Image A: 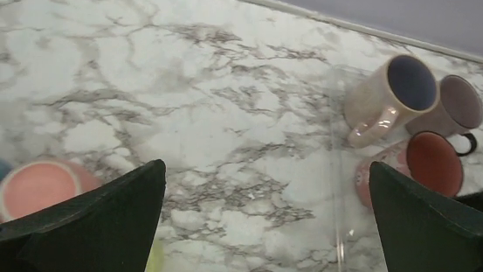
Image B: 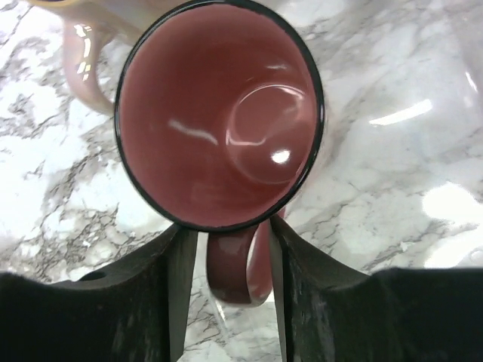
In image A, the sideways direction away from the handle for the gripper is left.
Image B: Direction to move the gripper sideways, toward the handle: left.
